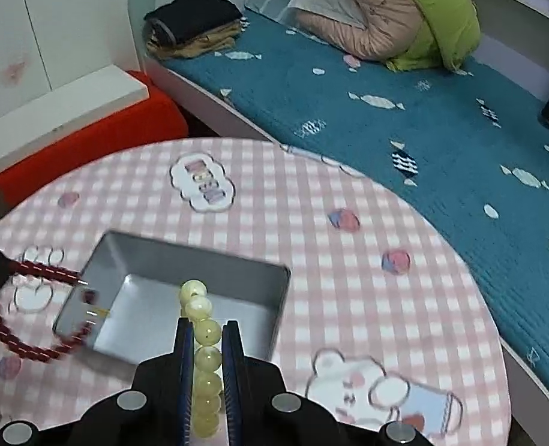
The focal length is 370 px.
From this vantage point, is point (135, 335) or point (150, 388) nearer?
point (150, 388)

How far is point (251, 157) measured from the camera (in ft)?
1.40

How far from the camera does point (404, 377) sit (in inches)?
10.59

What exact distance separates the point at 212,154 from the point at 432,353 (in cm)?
31.5

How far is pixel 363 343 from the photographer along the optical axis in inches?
11.33

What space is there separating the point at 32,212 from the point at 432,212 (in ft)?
2.48

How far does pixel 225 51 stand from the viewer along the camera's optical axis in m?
1.24

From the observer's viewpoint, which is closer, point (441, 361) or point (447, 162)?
point (441, 361)

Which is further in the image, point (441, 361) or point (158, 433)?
point (441, 361)

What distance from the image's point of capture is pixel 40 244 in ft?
1.08

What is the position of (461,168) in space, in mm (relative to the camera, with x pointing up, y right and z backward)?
(145, 500, -888)

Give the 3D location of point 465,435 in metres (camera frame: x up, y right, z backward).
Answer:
(-0.165, 0.164, -0.235)

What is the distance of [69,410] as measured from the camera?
0.23 metres

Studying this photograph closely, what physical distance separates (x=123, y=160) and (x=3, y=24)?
104.3 centimetres

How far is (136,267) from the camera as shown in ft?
0.98

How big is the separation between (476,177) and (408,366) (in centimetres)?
76.6

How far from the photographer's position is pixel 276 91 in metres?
1.06

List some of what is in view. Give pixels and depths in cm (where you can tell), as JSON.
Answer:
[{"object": "box", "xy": [170, 304], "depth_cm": 29.8}, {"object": "bed", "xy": [446, 136], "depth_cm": 97.6}, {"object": "pale yellow-green bead bracelet", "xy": [207, 364]}, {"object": "red bracelet", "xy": [26, 334]}]
